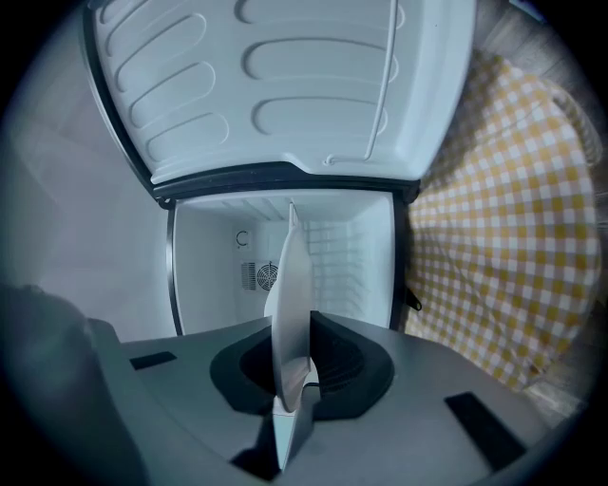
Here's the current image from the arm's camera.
Q: How far into the scene is the point at [187, 254], counting from the camera? Tell me briefly.
A: The depth of the point at [187, 254] is 26.0 cm.
Q: So how far away from us is the point at [211, 251] in this picture? Answer in a sentence.
A: From where the picture was taken, the point at [211, 251] is about 33.6 cm away.
Q: Which is closer to the camera if you compare the point at [343, 113] and the point at [282, 186]? Answer in a sentence.
A: Measured from the camera, the closer of the point at [343, 113] and the point at [282, 186] is the point at [343, 113].
Q: For the point at [262, 162] and the point at [408, 245], whose distance to the camera is larger? Answer in a sentence.
A: Ranking the point at [262, 162] and the point at [408, 245] by depth, the farther comes out as the point at [408, 245].
Q: How far away does the point at [357, 147] sit from the point where this was shot? Answer in a sentence.
A: Seen from the camera, the point at [357, 147] lies at a depth of 13.8 cm.
Q: Can you measure the point at [343, 113] to the point at [211, 251]? Answer in a sentence.
A: A straight line from the point at [343, 113] to the point at [211, 251] would be 39.0 cm long.
Q: how far away is the point at [357, 147] from the point at [282, 186]
Answer in a sentence.
A: The point at [282, 186] and the point at [357, 147] sit about 11.5 cm from each other.
